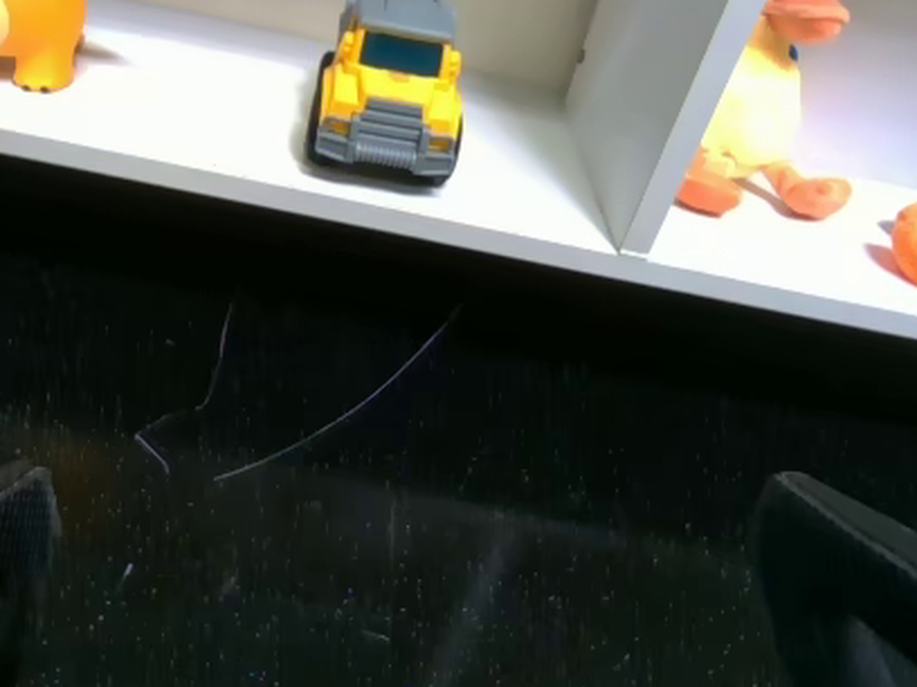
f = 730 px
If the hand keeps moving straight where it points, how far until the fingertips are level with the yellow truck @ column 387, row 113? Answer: Around 21.8 centimeters
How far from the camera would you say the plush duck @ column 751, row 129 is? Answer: Around 35.1 centimeters
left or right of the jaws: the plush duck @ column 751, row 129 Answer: Right
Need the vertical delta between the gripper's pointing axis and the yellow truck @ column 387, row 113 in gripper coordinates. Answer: Up: 1.1 centimeters
